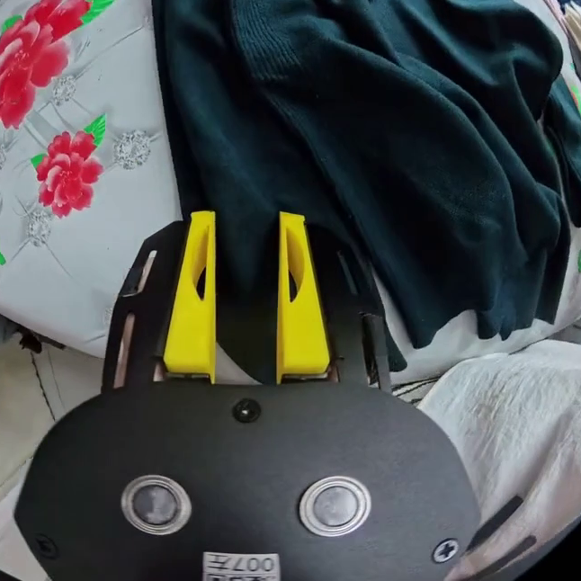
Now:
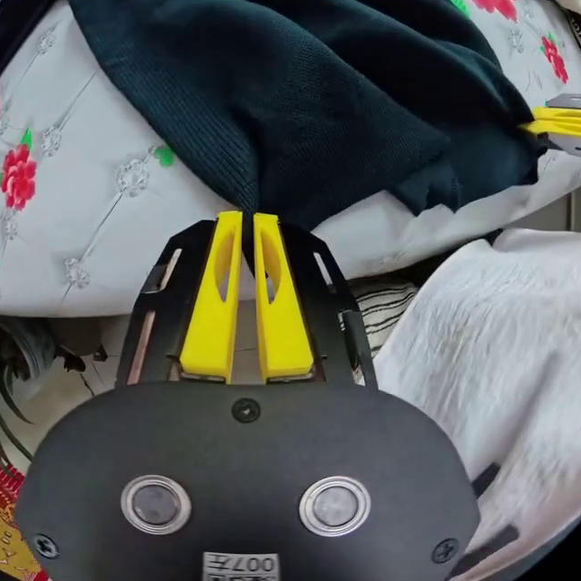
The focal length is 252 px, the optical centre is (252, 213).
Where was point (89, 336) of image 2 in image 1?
hidden
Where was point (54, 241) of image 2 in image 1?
[101, 276]
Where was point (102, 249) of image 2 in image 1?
hidden
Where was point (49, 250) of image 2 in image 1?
[89, 282]
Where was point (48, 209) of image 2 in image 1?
[103, 234]
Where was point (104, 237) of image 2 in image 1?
hidden
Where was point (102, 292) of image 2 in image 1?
hidden
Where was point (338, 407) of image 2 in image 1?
on the gripper
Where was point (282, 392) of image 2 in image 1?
on the gripper
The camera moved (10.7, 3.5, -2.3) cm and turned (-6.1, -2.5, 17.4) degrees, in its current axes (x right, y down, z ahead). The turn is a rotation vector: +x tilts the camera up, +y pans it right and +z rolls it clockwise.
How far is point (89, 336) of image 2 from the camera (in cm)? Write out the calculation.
Same point in image 1: hidden, so can't triangulate
Depth ≈ 72.1 cm
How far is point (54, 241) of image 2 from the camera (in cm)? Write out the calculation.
Same point in image 1: (101, 276)
Lens distortion: too large to triangulate
Depth ≈ 20.9 cm
